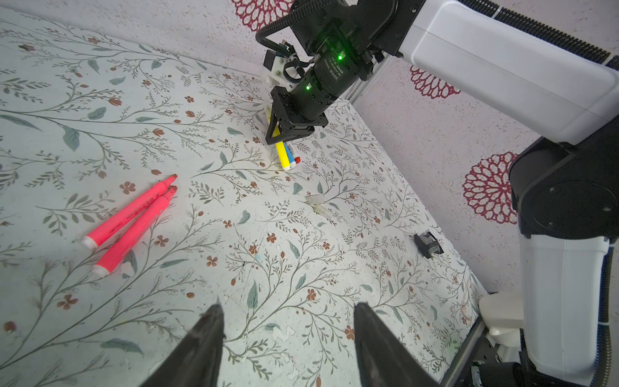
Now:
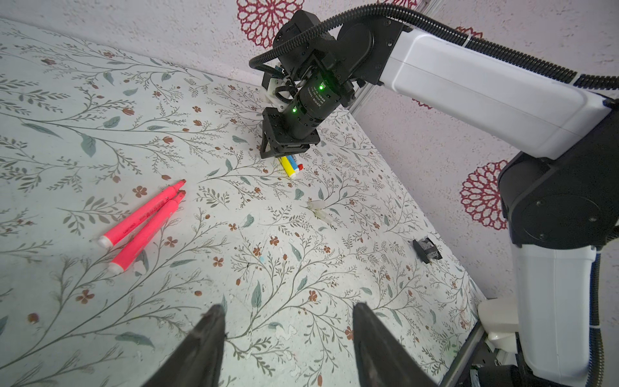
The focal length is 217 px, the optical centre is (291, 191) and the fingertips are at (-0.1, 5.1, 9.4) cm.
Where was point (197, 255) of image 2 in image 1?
[190, 255]
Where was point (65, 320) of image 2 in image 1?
[46, 328]
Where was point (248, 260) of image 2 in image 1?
[244, 259]
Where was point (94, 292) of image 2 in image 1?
[77, 297]
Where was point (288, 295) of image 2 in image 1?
[286, 295]
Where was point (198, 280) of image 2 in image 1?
[190, 281]
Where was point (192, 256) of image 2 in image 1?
[184, 255]
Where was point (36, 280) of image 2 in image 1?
[13, 286]
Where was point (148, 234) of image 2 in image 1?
[136, 234]
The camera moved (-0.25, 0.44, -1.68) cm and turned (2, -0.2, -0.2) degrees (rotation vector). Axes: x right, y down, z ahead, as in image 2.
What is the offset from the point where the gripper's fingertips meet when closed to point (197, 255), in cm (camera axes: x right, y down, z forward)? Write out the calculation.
Same point in image 1: (190, 255)
Lens distortion: small
Without the rotation = (190, 255) rotated by (-2, 0.2, 0.2) degrees = (190, 263)
Disparity in y = 263 - 255 = 8 px, too small to triangulate
Estimated depth ≈ 28.0 cm
Right of the camera ≈ -12.0 cm
Down from the camera ≈ 7.7 cm
Offset = (right, down, depth) - fingertips = (-12.0, 7.7, 28.0) - (-0.1, 5.1, 9.4) = (-11.9, 2.6, 18.6) cm
Between the fingers? no
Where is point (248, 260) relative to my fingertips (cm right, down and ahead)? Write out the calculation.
Same point in image 1: (244, 259)
Lens distortion: small
Without the rotation = (244, 259) rotated by (-2, 0.2, 0.2) degrees = (244, 267)
Disparity in y = 267 - 260 = 7 px, too small to triangulate
Estimated depth ≈ 30.9 cm
Right of the camera ≈ -6.1 cm
Down from the camera ≈ 9.2 cm
Offset = (right, down, depth) - fingertips = (-6.1, 9.2, 30.9) - (-0.1, 5.1, 9.4) = (-6.0, 4.1, 21.5) cm
Between the fingers? no
